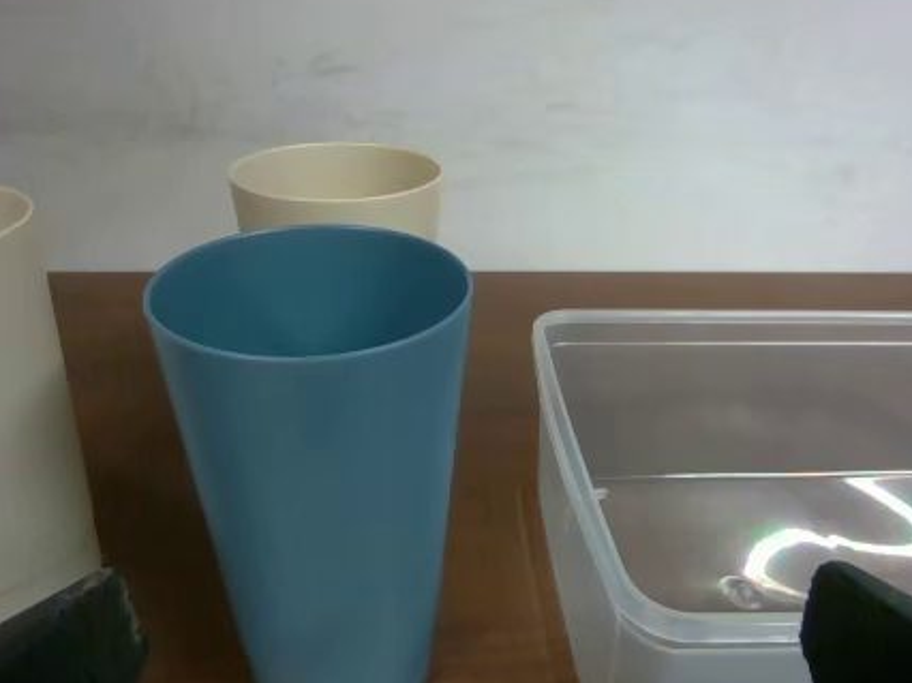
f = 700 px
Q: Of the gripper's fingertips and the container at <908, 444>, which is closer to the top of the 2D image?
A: the container at <908, 444>
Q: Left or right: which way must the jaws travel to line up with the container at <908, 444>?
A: right
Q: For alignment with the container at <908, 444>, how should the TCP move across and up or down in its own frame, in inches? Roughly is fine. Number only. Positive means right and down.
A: (9, 6)
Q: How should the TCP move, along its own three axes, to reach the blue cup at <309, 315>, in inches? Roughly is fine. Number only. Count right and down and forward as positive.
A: (-2, 1, 6)
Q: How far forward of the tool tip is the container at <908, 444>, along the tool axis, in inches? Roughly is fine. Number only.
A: 10
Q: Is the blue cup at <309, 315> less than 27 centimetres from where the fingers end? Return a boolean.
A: true
